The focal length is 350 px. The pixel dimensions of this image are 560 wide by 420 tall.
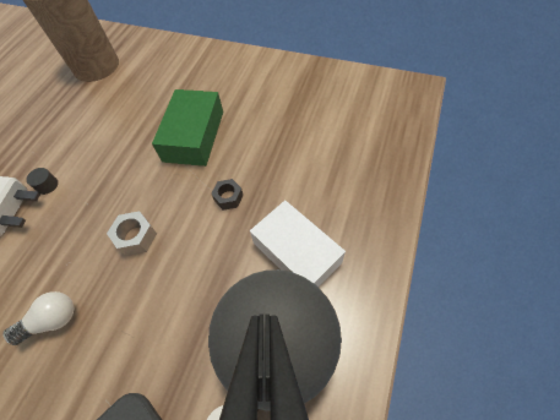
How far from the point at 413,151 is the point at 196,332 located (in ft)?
0.671

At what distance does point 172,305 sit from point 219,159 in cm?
11.8

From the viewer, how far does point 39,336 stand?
0.216 m

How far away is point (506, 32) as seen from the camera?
144.5 centimetres

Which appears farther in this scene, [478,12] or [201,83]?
[478,12]

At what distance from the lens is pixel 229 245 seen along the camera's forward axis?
0.240 m

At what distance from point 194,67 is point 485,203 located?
3.327ft

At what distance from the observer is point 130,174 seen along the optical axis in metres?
0.276

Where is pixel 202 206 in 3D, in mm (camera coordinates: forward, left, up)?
(257, 57, 3)

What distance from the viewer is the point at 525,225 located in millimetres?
1015

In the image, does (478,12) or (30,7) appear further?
(478,12)

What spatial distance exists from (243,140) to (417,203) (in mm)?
143

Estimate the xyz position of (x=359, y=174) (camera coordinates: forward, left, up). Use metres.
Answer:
(0.263, -0.060, 0.027)

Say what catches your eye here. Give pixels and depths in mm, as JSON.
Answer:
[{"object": "ball", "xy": [298, 322], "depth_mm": 149}, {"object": "bulb", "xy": [41, 317], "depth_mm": 200}, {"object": "nut", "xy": [224, 189], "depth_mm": 259}, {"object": "cap", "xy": [42, 180], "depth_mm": 262}, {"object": "block", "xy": [297, 244], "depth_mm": 216}]

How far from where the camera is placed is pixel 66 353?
210mm

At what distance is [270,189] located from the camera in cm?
26.1

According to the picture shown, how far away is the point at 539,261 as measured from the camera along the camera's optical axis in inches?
37.79
